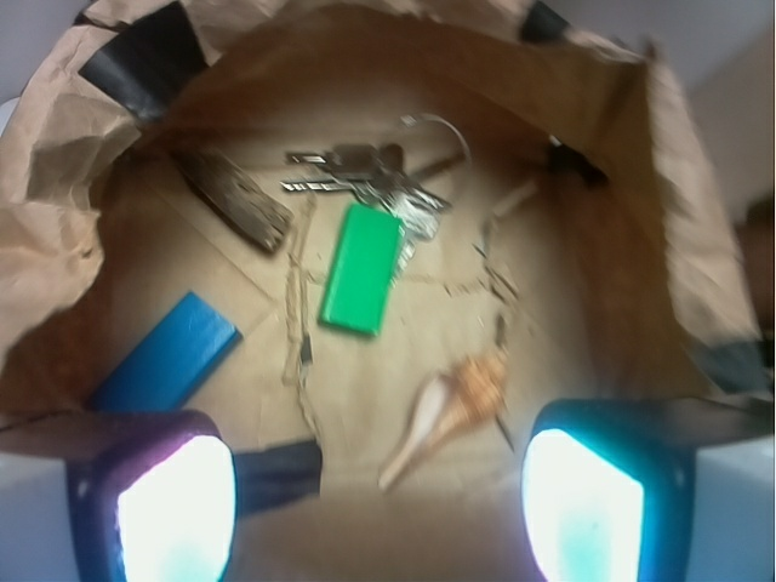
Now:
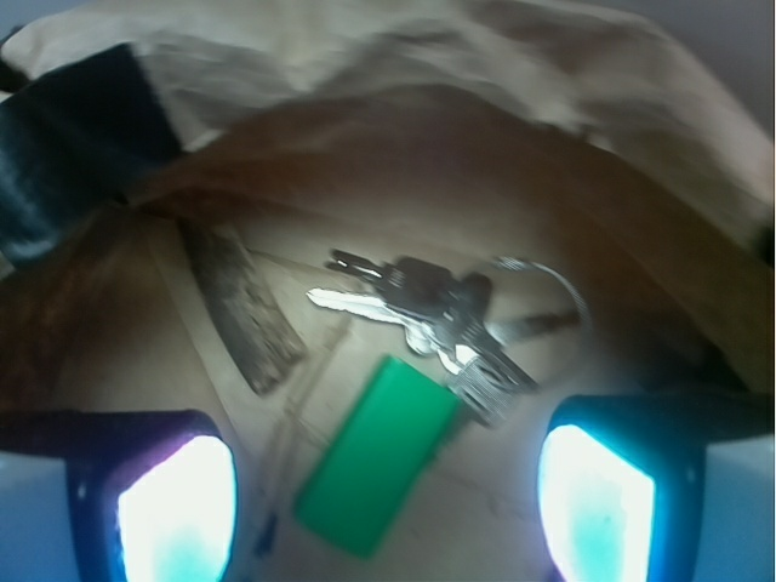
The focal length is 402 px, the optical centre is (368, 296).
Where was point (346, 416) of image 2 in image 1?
[333, 255]
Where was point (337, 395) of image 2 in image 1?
[322, 246]
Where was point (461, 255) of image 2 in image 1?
[375, 133]
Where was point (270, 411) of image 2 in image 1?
[281, 266]
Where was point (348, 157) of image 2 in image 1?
[281, 78]
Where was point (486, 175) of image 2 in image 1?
[376, 67]
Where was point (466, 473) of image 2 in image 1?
[423, 272]
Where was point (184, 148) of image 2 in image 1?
[207, 63]
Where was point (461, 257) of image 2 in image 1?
[375, 134]
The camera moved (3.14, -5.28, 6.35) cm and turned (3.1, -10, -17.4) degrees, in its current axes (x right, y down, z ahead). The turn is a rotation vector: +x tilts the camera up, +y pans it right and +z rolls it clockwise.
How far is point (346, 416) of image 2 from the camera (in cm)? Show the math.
Same point in image 1: (333, 255)
Lens distortion: small
With the camera's turn undone = (333, 255) rotated by (-3.1, 10, 17.4) degrees = (413, 279)
Parallax in y = 279 - 416 = -137 px
Pixels from centre = 279 - 296 = -17 px
Depth = (focal length · move down - pixels from centre · move ahead) / parallax = (402 · (-5.28) - (-17) · 6.35) / (-137) = (-2122.56 - (-107.95)) / (-137) = -2014.61 / (-137) = 14.7 cm
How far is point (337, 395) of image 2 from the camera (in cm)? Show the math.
Same point in image 1: (322, 246)
Lens distortion: small
With the camera's turn undone = (322, 246) rotated by (-3.1, 10, 17.4) degrees = (405, 267)
Parallax in y = 267 - 395 = -128 px
Pixels from centre = 267 - 296 = -29 px
Depth = (focal length · move down - pixels from centre · move ahead) / parallax = (402 · (-5.28) - (-29) · 6.35) / (-128) = (-2122.56 - (-184.15)) / (-128) = -1938.41 / (-128) = 15.1 cm
